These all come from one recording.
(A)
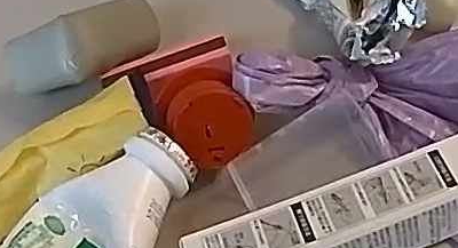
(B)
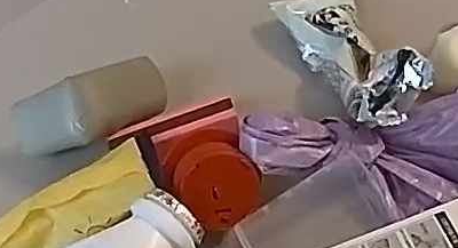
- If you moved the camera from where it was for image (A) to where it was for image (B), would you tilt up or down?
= up
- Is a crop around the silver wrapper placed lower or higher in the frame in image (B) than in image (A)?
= lower
